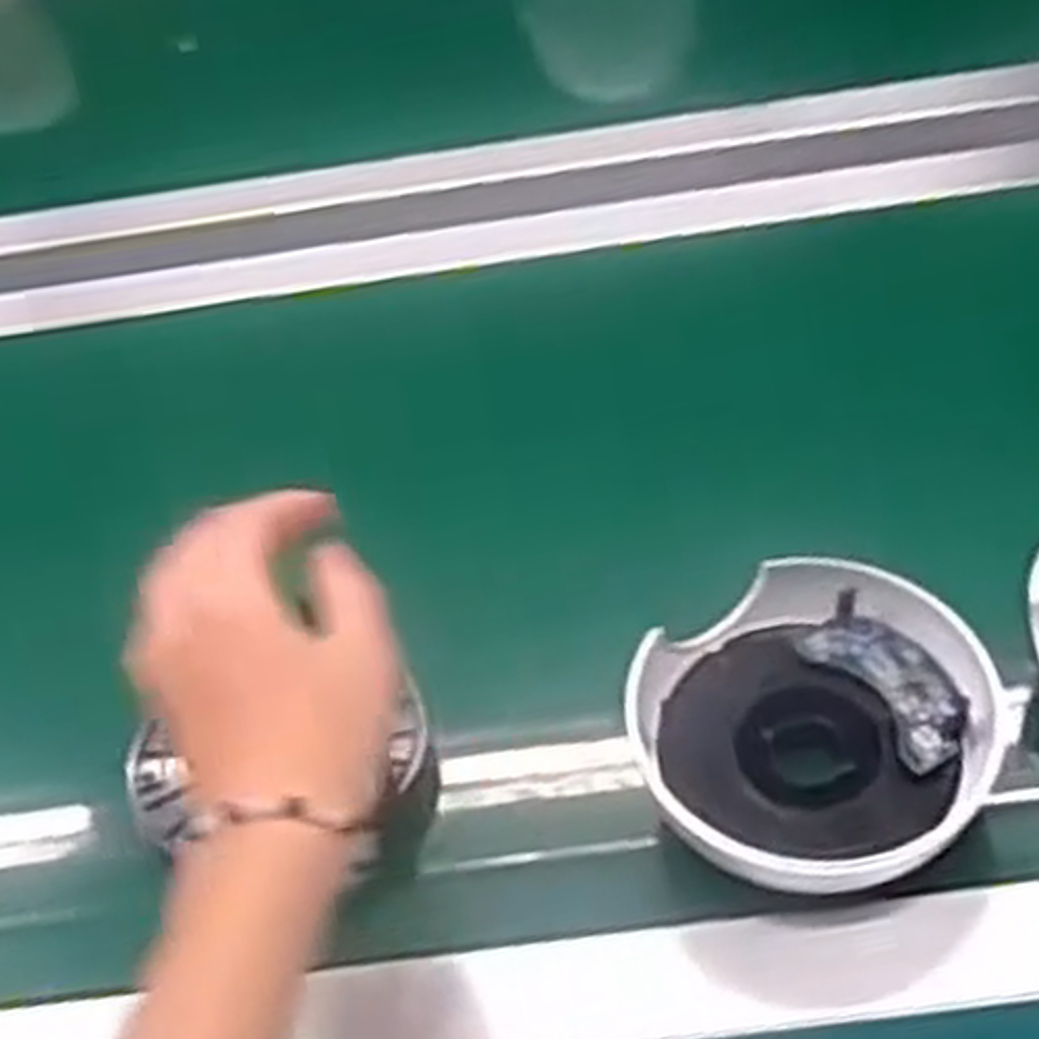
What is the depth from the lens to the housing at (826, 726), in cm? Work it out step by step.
Edges: (623, 716), (1026, 716)
Actual span across the line of sight ≈ 13.2 cm
Apparent span = 1026 − 623 = 403 px
Focal length ≈ 1560 px
Distance from the camera = focal length × actual span / apparent span = 1560 × 13.2 / 403 = 51.1 cm
